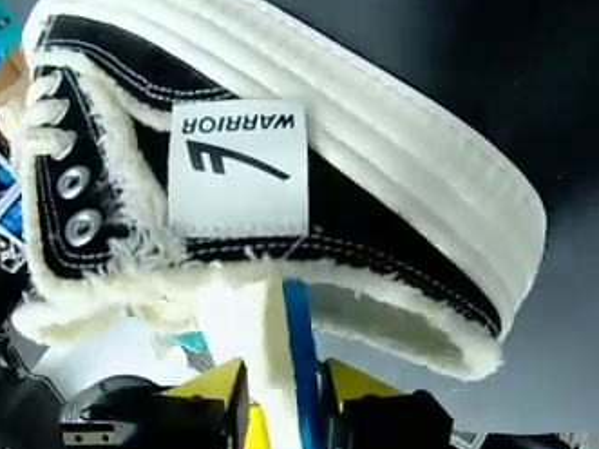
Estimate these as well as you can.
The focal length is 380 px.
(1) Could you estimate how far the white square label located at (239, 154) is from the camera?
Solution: 3.6 in
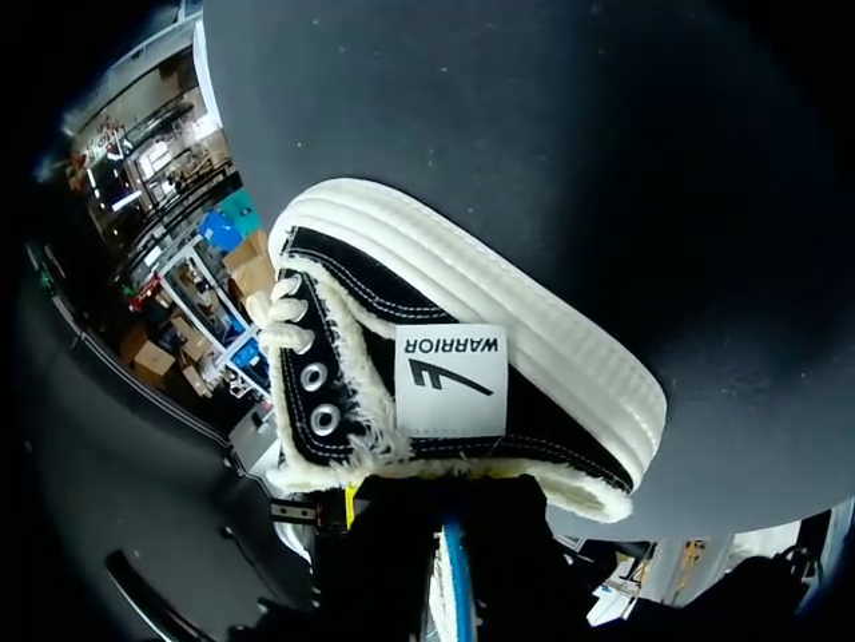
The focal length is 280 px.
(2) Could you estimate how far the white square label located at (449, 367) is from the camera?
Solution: 3.5 in
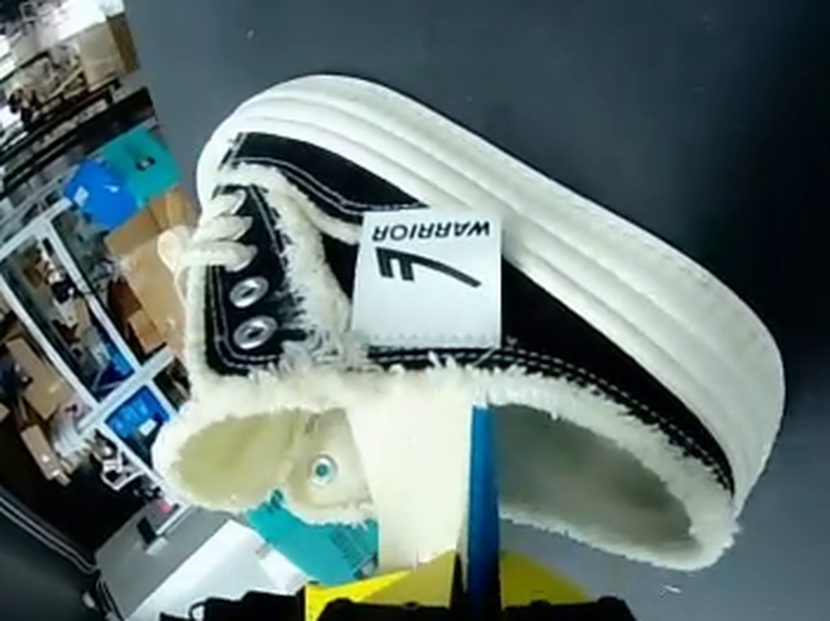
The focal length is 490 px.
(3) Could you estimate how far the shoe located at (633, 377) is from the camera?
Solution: 4.2 in
